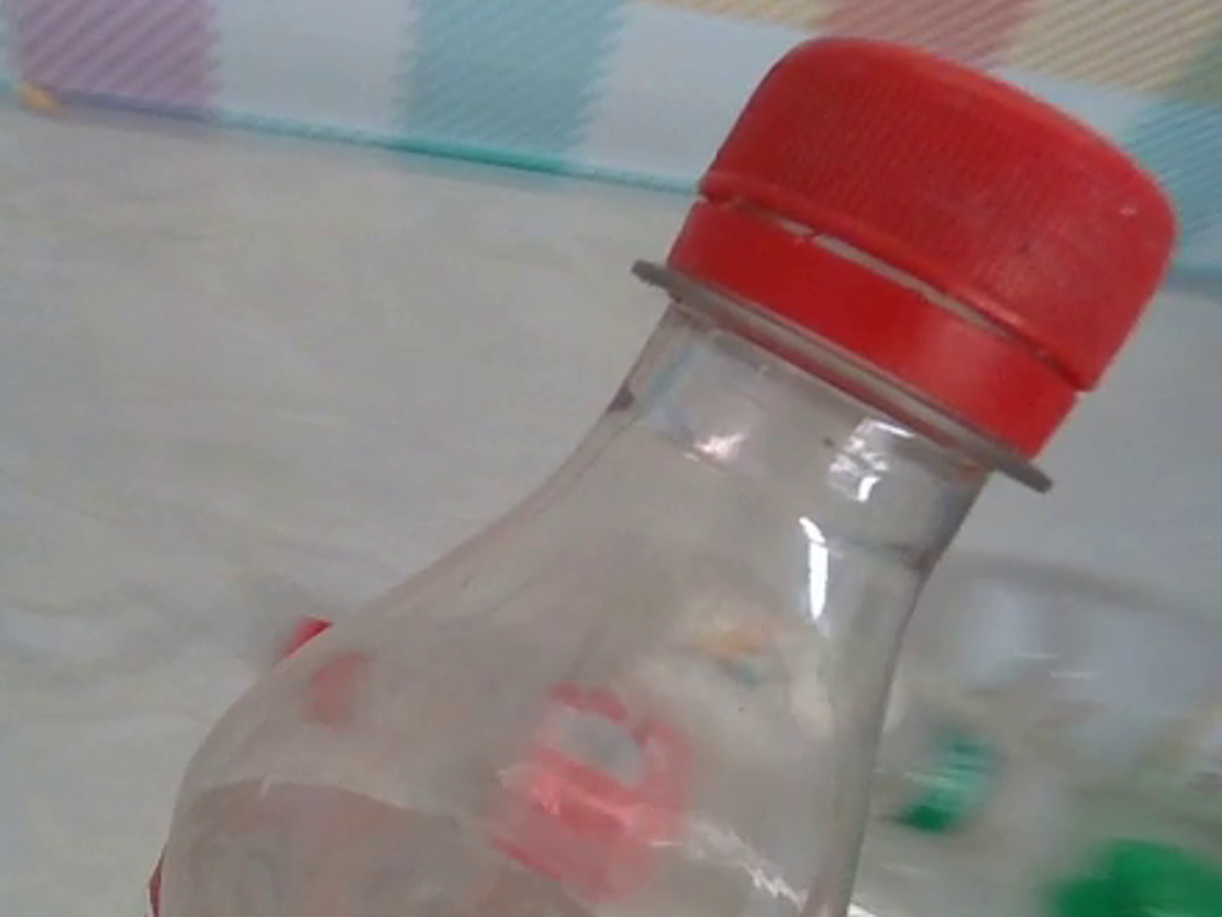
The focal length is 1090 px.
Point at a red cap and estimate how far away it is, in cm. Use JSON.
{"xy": [934, 212], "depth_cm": 7.1}
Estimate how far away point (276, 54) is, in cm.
48.8
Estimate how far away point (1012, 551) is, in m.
0.48
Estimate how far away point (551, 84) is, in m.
0.50
